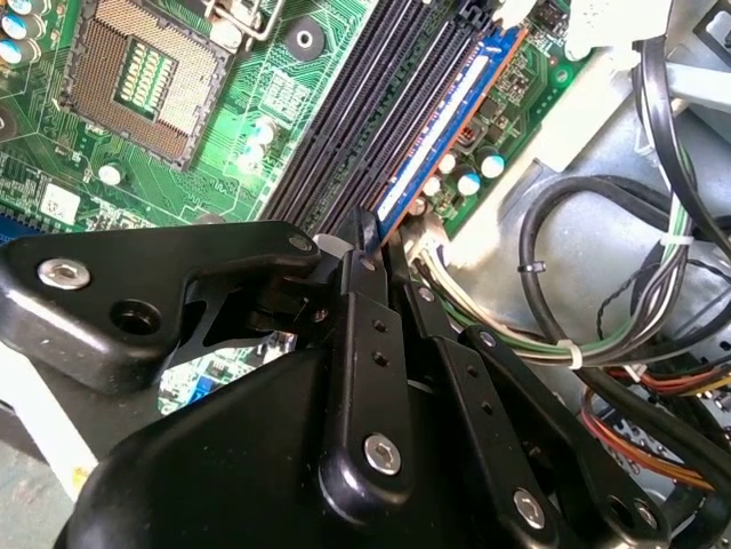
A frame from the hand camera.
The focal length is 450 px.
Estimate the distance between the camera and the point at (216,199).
~6.5 inches
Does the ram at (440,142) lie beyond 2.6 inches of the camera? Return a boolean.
true
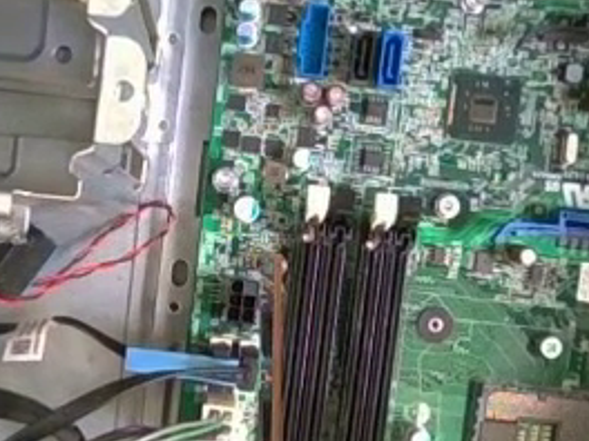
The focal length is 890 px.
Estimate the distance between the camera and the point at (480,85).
~11.6 inches
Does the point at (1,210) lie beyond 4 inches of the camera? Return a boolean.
true
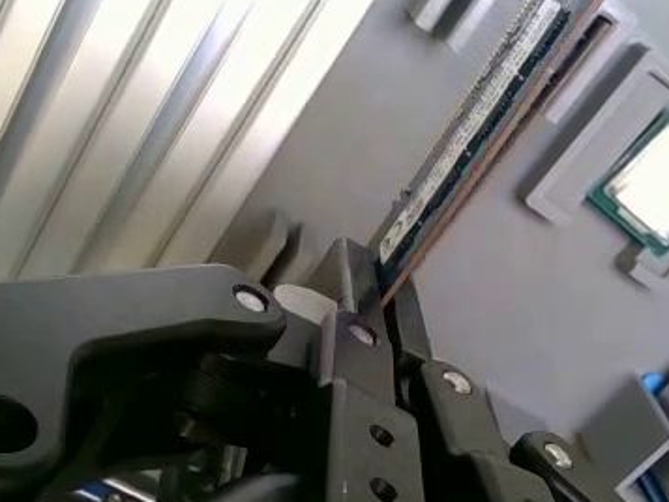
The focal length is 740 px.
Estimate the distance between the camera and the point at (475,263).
~10.3 inches
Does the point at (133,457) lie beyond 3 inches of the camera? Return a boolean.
true
